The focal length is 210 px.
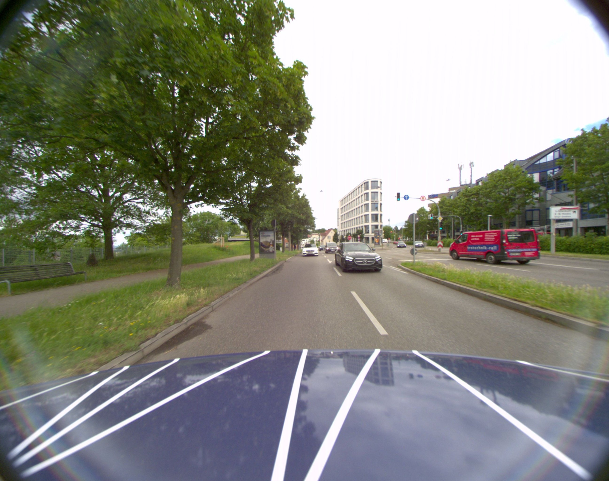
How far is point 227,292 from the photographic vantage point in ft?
21.5

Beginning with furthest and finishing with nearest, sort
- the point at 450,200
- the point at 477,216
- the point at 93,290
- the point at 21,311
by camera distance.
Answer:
the point at 450,200 → the point at 477,216 → the point at 93,290 → the point at 21,311

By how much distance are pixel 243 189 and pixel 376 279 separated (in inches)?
277

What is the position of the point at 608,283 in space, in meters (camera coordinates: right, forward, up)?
(10.94, 7.73, -1.47)

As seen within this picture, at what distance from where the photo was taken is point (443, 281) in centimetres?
780

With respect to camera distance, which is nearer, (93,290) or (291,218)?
(93,290)

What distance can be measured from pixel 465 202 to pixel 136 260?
5657 cm

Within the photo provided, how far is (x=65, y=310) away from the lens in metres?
4.97

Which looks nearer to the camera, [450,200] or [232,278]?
[232,278]

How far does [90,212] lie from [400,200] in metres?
23.8

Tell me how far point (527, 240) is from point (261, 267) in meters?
13.2

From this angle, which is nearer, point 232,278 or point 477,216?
point 232,278

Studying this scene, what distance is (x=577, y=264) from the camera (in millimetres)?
12954

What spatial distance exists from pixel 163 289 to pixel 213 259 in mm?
13723

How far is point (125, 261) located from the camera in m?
13.9

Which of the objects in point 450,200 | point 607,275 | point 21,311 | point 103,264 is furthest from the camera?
point 450,200

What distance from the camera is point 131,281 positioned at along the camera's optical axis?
365 inches

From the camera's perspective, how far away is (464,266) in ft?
44.4

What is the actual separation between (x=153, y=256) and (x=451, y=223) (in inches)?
2630

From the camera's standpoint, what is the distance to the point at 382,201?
68182mm

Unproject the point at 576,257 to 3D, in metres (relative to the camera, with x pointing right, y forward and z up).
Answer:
(20.02, 15.79, -1.09)

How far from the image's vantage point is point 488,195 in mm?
38552

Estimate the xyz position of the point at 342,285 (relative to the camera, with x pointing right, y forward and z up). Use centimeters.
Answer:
(152, 874, -175)
